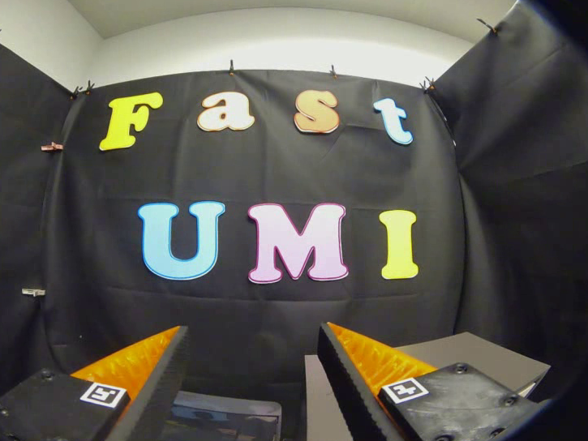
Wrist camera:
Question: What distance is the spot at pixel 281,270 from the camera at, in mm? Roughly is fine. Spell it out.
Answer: eight hundred fifty-five millimetres

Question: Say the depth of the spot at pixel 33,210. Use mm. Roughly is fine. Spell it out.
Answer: seven hundred forty-eight millimetres

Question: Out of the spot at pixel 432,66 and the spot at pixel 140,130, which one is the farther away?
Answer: the spot at pixel 432,66

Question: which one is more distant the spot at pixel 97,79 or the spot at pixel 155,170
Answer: the spot at pixel 97,79

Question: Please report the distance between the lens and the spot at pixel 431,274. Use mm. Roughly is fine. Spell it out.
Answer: nine hundred thirty-eight millimetres

